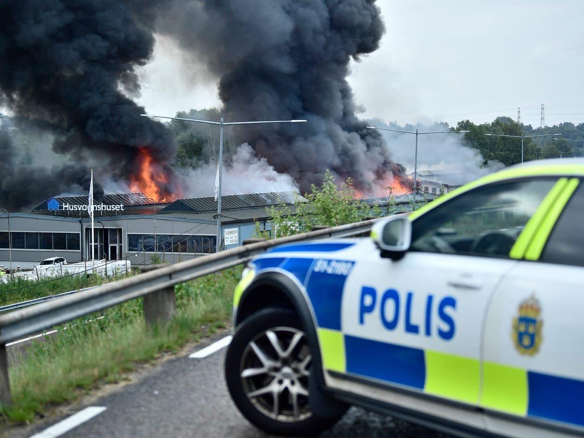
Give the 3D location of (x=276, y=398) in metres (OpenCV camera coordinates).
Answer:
(-0.08, 0.95, 4.06)

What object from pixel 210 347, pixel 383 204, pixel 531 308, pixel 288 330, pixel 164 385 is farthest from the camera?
pixel 383 204

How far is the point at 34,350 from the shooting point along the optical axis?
9.24 metres

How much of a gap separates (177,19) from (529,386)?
67.0 metres

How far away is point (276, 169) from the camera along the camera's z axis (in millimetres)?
64637

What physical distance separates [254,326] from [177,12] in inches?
2588

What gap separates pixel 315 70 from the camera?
6749 centimetres

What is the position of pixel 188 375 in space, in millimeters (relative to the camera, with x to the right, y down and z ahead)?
(-762, 1152, 5619)

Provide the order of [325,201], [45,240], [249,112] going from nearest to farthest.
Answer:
[325,201]
[45,240]
[249,112]

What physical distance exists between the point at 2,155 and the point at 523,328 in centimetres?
6976

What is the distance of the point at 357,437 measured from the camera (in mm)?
4236

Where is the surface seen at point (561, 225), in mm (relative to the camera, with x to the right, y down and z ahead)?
(1133, 26, 3196)

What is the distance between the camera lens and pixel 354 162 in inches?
2626

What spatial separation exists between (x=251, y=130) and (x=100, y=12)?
1531 cm

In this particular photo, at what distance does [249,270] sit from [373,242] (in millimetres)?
883

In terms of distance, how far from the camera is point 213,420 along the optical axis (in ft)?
15.2

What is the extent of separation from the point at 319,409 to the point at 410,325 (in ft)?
2.50

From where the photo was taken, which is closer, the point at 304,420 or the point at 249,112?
the point at 304,420

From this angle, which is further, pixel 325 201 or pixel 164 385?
pixel 325 201

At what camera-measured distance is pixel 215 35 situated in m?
66.2

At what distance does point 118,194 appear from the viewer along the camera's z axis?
63.0 metres

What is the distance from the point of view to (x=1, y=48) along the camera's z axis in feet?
201

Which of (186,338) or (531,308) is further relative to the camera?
(186,338)
